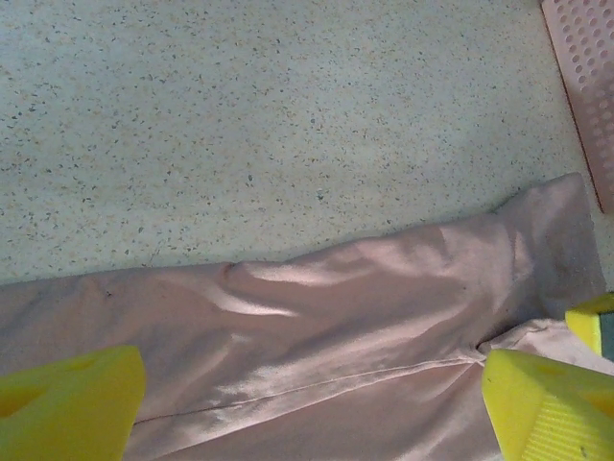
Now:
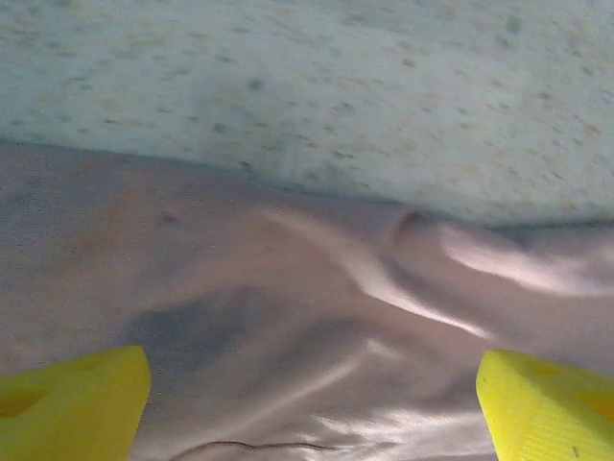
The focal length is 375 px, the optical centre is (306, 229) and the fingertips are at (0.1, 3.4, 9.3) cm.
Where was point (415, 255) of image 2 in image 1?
[239, 282]
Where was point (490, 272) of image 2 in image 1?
[282, 280]
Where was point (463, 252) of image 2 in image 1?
[261, 272]
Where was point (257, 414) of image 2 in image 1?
[178, 393]
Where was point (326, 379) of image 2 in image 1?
[214, 362]
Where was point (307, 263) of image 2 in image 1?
[185, 300]
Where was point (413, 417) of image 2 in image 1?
[272, 372]
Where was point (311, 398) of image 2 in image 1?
[208, 375]
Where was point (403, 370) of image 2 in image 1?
[257, 346]
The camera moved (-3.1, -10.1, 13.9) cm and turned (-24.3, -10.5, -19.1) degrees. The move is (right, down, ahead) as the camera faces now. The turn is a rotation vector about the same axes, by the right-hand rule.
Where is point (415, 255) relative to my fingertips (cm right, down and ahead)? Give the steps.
Same point in image 1: (239, 282)
Lens distortion: small
With the camera's turn undone = (239, 282) rotated by (24.3, 10.5, 19.1) degrees = (320, 108)
Parallax in y = 108 - 255 = -147 px
Pixels from centre = 108 - 229 = -121 px
Depth = (focal length × move down - pixels from centre × move ahead) / parallax = (375 × (-10.1) - (-121) × 13.9) / (-147) = (-3787.5 - (-1681.9)) / (-147) = -2105.6 / (-147) = 14.3 cm
Right of the camera = (x - centre x) × depth / focal length = (415 - 306) × 14.3 / 375 = 4.2 cm
Down from the camera = (y - centre y) × depth / focal length = (255 - 229) × 14.3 / 375 = 1.0 cm
Offset = (right, down, depth) - fingertips = (4.2, 1.0, 14.3) - (0.1, 3.4, 9.3) = (4.1, -2.4, 5.0) cm
Between the fingers? no
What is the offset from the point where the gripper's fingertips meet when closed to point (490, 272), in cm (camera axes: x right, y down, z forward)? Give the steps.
Same point in image 1: (282, 280)
Lens distortion: small
With the camera's turn undone = (282, 280) rotated by (24.3, 10.5, 19.1) degrees = (363, 121)
Parallax in y = 121 - 272 = -151 px
Pixels from centre = 121 - 229 = -108 px
Depth = (focal length × move down - pixels from centre × move ahead) / parallax = (375 × (-10.1) - (-108) × 13.9) / (-151) = (-3787.5 - (-1501.2)) / (-151) = -2286.3 / (-151) = 15.1 cm
Right of the camera = (x - centre x) × depth / focal length = (490 - 306) × 15.1 / 375 = 7.4 cm
Down from the camera = (y - centre y) × depth / focal length = (272 - 229) × 15.1 / 375 = 1.7 cm
Offset = (right, down, depth) - fingertips = (7.4, 1.7, 15.1) - (0.1, 3.4, 9.3) = (7.3, -1.7, 5.8) cm
Between the fingers? no
